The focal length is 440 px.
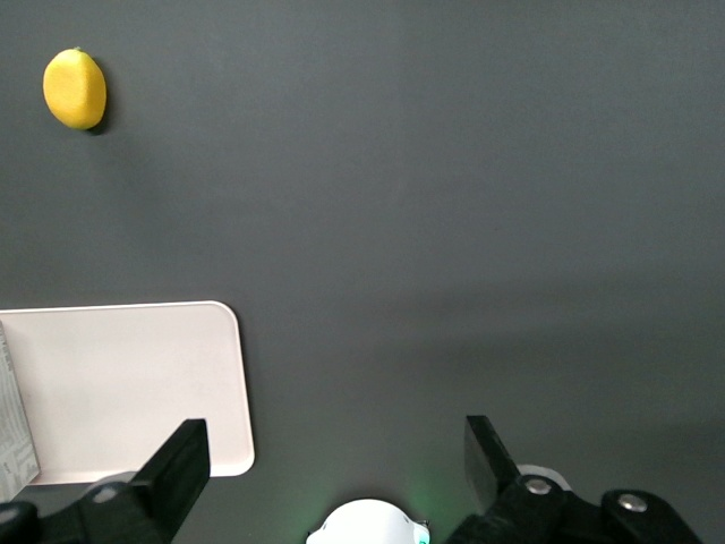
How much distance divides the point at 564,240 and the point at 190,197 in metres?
0.426

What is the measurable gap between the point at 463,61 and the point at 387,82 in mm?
81

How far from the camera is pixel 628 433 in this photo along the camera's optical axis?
0.566 meters

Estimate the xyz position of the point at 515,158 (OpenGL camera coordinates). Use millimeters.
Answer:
(164, 131, -478)

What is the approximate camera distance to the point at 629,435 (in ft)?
1.859

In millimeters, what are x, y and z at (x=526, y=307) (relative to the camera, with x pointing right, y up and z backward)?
(191, -35, -523)

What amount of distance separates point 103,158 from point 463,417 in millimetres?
519

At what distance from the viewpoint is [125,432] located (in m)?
0.573

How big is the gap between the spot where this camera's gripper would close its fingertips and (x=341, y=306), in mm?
358

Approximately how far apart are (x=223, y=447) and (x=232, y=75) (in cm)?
44.5

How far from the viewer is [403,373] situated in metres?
0.543

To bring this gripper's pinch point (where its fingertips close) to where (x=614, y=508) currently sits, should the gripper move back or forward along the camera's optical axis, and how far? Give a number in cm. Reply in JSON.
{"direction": "back", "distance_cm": 7.0}

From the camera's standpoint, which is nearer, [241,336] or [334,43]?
[334,43]

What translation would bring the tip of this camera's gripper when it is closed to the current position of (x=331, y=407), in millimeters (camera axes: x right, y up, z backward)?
(-31, -111, -392)

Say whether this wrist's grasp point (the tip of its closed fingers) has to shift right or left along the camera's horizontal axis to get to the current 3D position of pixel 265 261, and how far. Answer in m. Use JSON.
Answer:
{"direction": "left", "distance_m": 0.103}

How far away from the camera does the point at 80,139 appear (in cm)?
47.2

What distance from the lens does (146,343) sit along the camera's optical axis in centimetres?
53.6

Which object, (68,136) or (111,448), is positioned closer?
(68,136)

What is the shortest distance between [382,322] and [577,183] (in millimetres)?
270

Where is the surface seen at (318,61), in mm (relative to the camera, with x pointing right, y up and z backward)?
(-48, 223, -452)

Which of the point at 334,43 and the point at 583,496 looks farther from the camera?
the point at 583,496

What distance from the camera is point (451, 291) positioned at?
51.7 centimetres

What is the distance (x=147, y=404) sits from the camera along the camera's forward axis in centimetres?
56.0

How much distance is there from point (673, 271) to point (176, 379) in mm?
616

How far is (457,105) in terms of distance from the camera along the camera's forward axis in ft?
1.518
